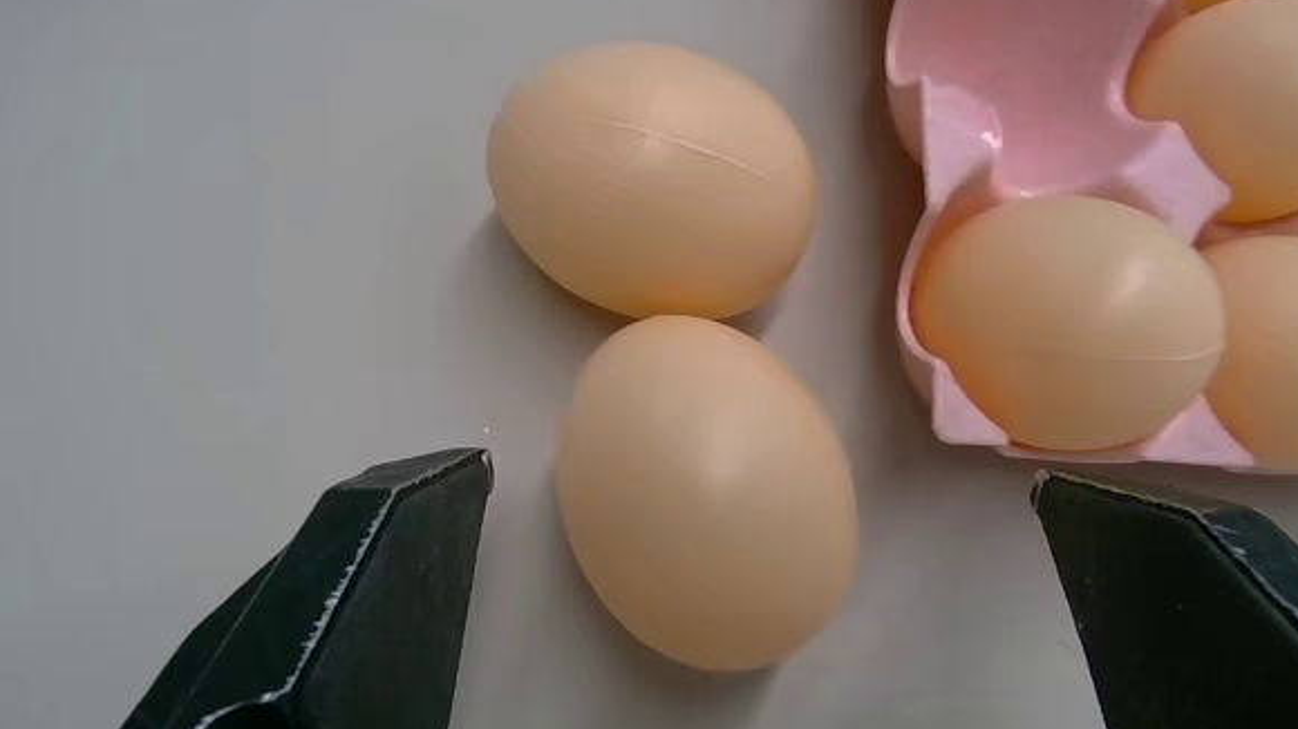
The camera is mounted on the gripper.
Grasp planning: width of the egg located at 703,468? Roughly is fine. Probably around 2 in.
